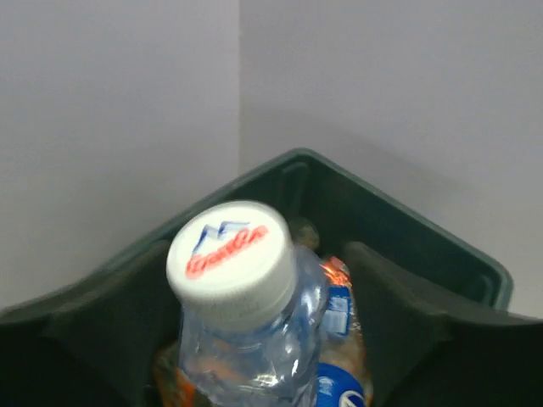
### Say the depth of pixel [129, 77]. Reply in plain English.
34.9 centimetres.

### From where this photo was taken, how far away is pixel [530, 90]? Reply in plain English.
32.4 centimetres or so.

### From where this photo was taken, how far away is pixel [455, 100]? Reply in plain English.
36.7 centimetres from the camera.

